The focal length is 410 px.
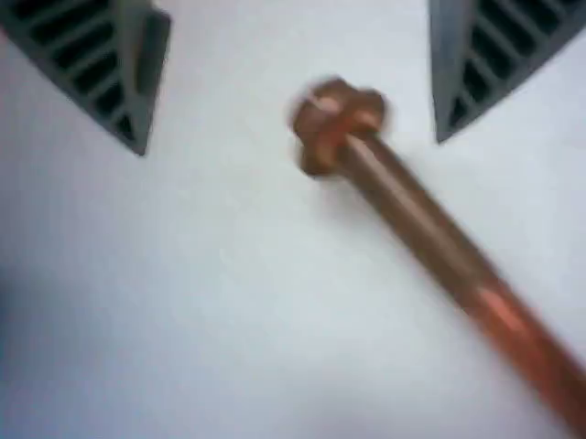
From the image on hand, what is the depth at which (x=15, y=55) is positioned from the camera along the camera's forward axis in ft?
0.492

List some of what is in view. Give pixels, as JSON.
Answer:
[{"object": "copper-coloured hex-head bolt", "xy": [403, 210]}]
